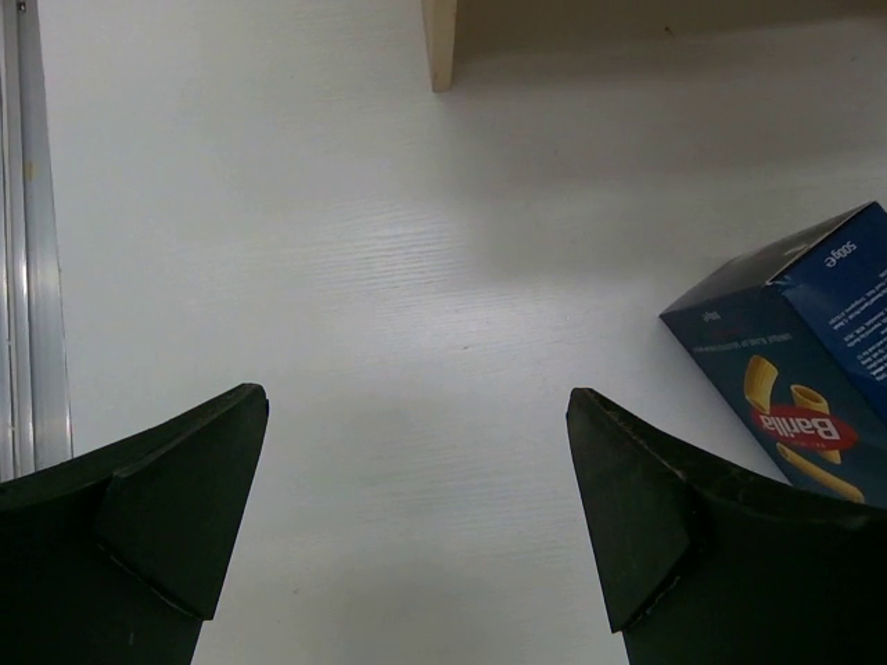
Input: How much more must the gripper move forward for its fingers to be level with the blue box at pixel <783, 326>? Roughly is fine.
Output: 0.11 meters
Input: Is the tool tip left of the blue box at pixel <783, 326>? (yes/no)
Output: yes
